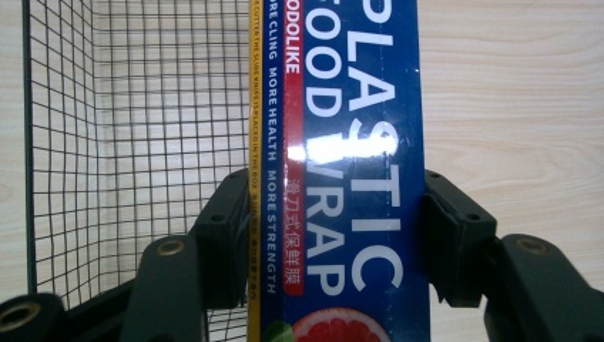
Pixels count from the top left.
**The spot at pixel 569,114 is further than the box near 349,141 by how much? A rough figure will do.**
22 cm

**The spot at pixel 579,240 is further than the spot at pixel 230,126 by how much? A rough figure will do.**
4 cm

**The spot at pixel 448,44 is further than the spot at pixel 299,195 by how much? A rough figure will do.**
21 cm

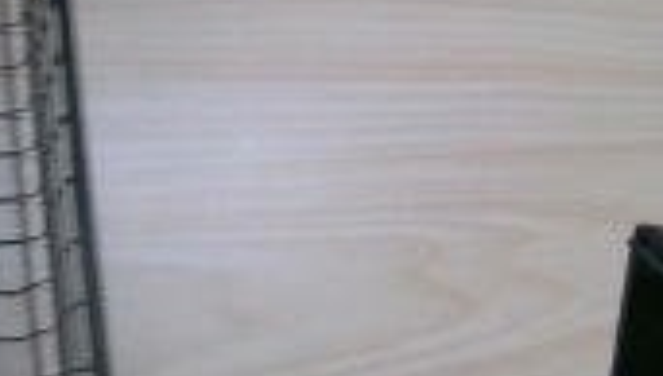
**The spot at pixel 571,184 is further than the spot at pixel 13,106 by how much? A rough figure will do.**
8 cm

